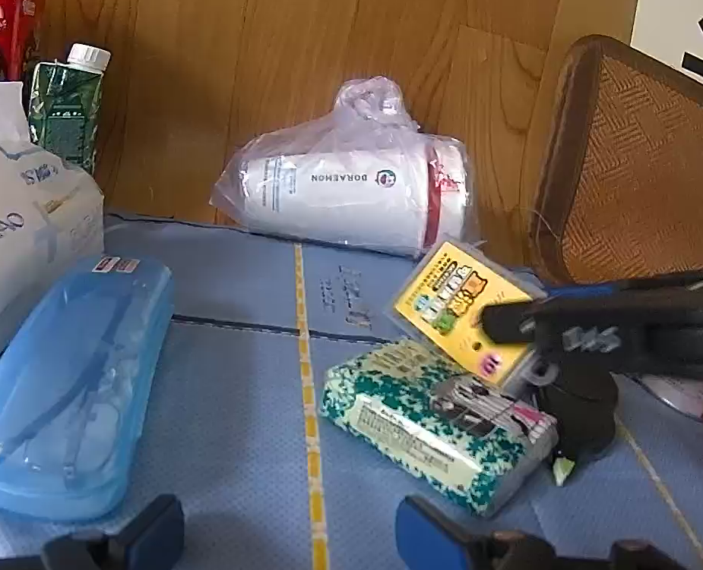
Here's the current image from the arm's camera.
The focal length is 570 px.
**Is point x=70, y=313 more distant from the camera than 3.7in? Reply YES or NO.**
YES

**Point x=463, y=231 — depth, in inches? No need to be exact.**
15in

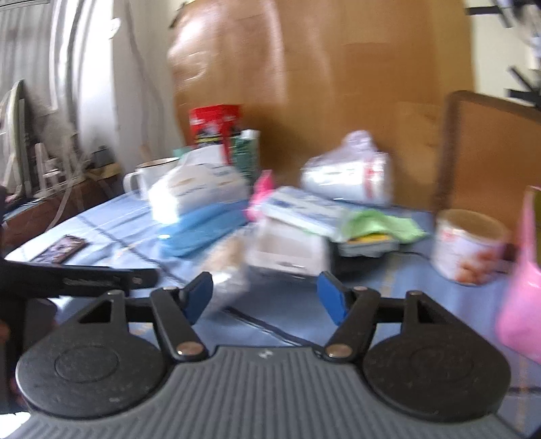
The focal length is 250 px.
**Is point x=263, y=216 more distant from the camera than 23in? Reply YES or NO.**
NO

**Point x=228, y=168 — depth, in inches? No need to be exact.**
18in

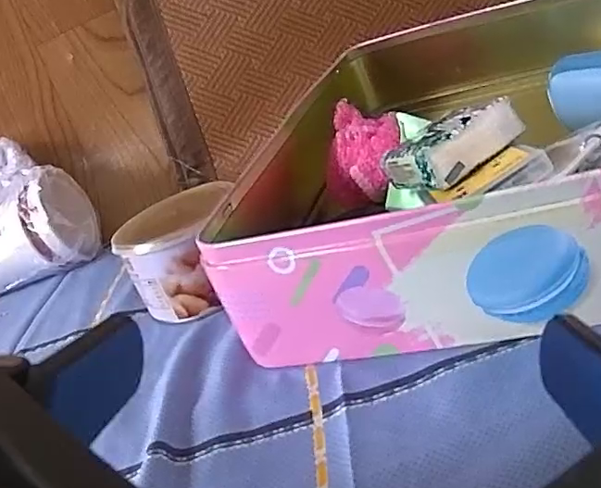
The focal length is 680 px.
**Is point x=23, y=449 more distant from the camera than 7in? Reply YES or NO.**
NO

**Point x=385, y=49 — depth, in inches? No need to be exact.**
21in

